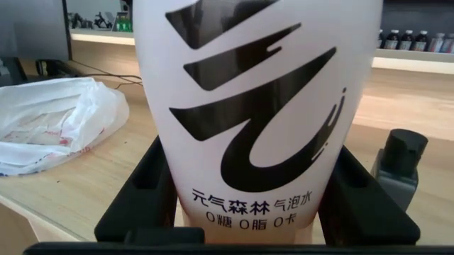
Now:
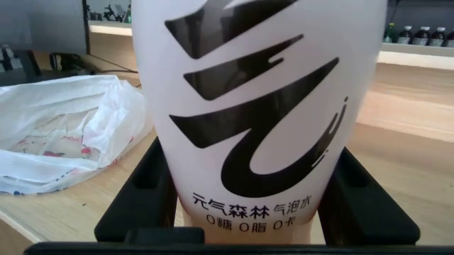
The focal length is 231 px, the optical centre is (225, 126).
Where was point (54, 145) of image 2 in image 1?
[36, 138]
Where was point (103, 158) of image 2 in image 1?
[74, 144]
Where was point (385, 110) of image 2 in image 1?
hidden
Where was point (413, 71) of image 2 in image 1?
hidden
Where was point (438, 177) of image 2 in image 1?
[360, 155]
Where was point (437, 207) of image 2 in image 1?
hidden
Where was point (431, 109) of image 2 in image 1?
[362, 99]
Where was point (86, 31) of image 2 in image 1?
[67, 38]
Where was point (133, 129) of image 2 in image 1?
[103, 122]
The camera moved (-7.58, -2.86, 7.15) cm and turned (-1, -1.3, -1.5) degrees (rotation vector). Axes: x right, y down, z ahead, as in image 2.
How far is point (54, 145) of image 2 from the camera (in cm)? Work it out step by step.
Same point in image 1: (36, 138)
Lens distortion: small
With the camera's turn undone = (36, 138) rotated by (1, 1.3, 1.5) degrees = (45, 129)
Disparity in y = 129 − 145 = -16 px
Pixels from centre = 129 − 126 = 3 px
Depth = (focal length × move down − pixels from centre × move ahead) / disparity = (231 × (-2.86) − 3 × 7.15) / (-16) = (-660.66 − 21.45) / (-16) = -682.11 / (-16) = 42.6 cm
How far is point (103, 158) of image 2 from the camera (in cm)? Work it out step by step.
Same point in image 1: (74, 144)
Lens distortion: small
With the camera's turn undone = (74, 144) rotated by (1, 1.3, 1.5) degrees = (81, 136)
Disparity in x = 81 − 103 = -22 px
Pixels from centre = 81 − 225 = -144 px
Depth = (focal length × move right − pixels from centre × move ahead) / disparity = (231 × (-7.58) − (-144) × 7.15) / (-22) = (-1750.98 − (-1029.6)) / (-22) = -721.38 / (-22) = 32.8 cm
